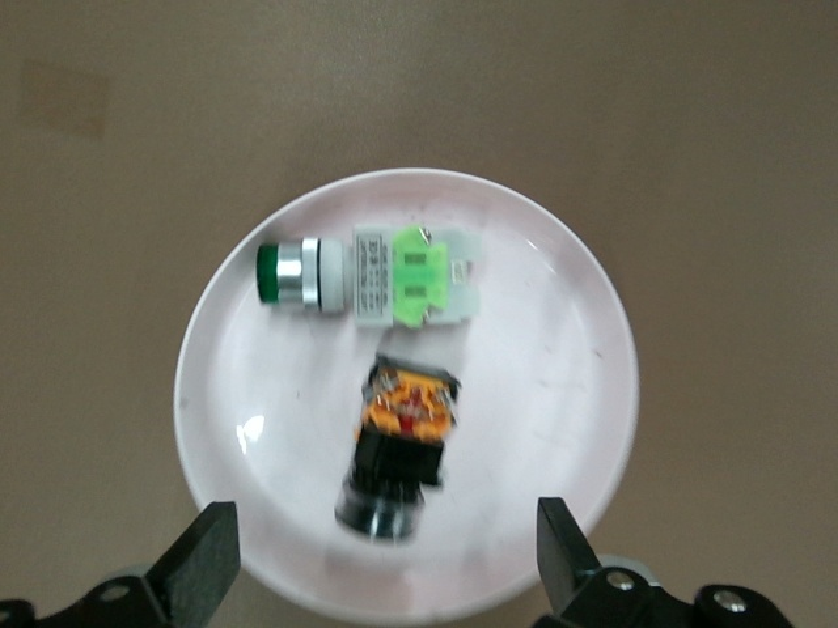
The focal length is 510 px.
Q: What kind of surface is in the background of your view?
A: A plain brown surface
Q: From the end effector's own viewpoint, up or down to point at the orange switch located at [400, 445]?
A: Needs to go up.
Q: Alignment to the green switch located at [367, 275], two components please: lateral and vertical.
A: Jog 0.010 metres to the left and 0.076 metres up.
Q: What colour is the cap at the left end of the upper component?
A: Dark green
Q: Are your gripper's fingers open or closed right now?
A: My gripper's fingers are open, with a wide gap between them.
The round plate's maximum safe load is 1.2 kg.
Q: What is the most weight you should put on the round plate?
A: You should put no more than 1.2 kg on the round plate.
Q: what depth is the green switch located at [367, 275] at
A: The depth is 0.184 metres.
